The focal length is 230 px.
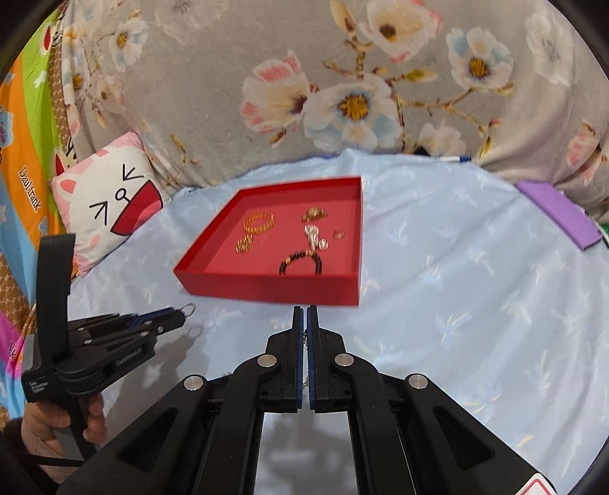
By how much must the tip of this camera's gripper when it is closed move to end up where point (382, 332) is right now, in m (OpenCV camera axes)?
(0.075, 0.039, 0.089)

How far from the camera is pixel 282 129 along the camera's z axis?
50.4cm

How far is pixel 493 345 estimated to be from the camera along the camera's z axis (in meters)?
0.165

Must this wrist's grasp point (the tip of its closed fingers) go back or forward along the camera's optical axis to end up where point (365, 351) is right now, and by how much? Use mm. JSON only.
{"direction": "forward", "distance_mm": 78}

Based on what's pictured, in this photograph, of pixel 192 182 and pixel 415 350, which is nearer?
pixel 415 350

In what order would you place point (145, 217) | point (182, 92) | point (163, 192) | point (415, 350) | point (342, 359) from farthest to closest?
point (163, 192), point (145, 217), point (182, 92), point (415, 350), point (342, 359)

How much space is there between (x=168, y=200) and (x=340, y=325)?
0.642 meters

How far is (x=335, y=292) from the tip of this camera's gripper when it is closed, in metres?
0.114

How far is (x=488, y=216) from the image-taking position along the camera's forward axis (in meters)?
0.315

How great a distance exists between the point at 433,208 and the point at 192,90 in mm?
591

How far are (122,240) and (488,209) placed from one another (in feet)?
2.864

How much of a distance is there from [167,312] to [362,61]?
52.6 cm

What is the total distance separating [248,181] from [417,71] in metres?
0.475

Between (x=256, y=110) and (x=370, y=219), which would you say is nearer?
(x=370, y=219)

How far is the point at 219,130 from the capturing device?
1.686 ft

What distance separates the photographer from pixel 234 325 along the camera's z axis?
0.851 ft

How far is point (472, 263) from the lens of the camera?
25.4 centimetres

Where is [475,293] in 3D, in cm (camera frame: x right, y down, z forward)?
(19.7, 4.4, 22.2)

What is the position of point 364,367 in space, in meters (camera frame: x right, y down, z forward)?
(0.020, 0.038, 0.073)

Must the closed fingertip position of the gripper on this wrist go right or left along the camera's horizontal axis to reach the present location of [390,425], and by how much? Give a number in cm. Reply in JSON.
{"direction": "right", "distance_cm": 2.1}

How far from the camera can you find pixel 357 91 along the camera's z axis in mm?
399

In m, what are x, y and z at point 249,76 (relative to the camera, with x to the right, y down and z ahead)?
(-0.125, -0.394, 0.397)

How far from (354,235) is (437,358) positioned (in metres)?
0.215

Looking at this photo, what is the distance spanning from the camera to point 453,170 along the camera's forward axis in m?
0.388

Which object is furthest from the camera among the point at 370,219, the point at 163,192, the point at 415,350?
the point at 163,192

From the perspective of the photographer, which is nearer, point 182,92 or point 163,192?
point 182,92

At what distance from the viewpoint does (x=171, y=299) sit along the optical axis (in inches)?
12.29
